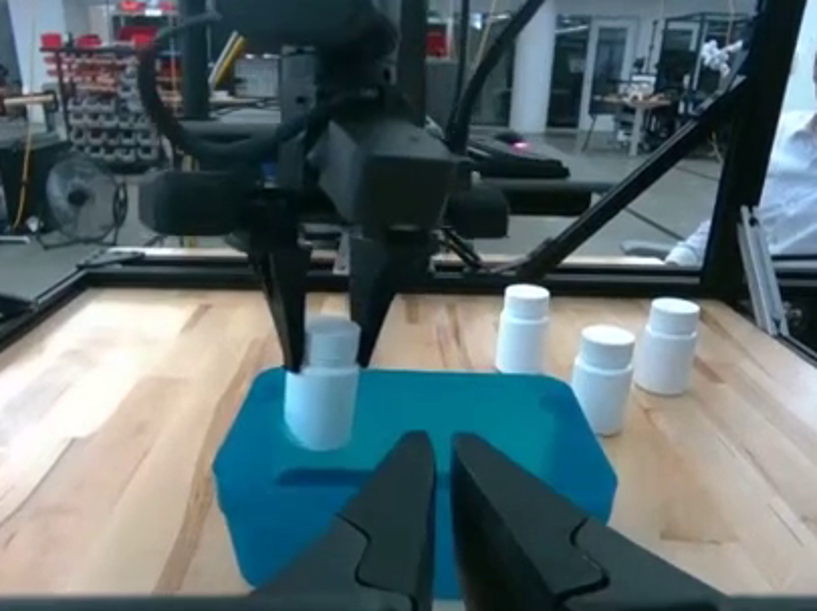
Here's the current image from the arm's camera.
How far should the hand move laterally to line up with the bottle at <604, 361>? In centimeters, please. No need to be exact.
The arm's lateral step to align the jaws with the bottle at <604, 361> is 14 cm to the right.
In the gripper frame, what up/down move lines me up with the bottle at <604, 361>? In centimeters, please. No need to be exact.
The up/down move of the end effector in its own frame that lines it up with the bottle at <604, 361> is 11 cm down.
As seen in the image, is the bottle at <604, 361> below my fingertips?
No.
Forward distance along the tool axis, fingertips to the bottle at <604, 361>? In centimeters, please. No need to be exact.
The axial distance from the jaws to the bottle at <604, 361> is 33 cm.
